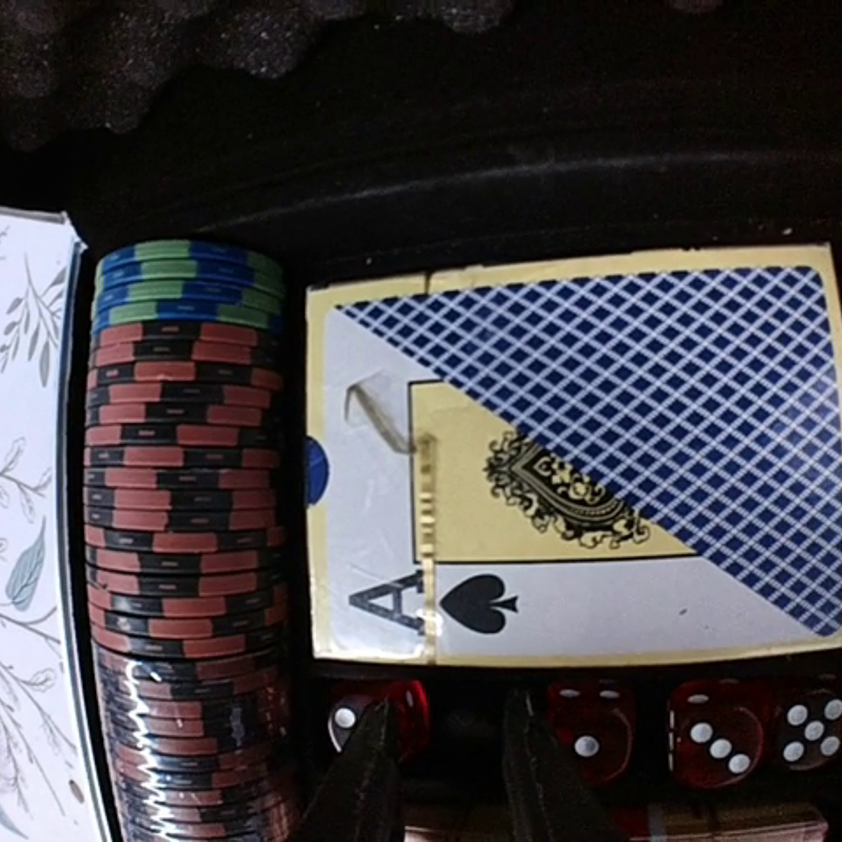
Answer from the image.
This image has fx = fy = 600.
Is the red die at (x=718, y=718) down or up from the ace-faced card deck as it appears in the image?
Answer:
Down.
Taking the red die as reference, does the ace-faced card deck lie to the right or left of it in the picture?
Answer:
Left.
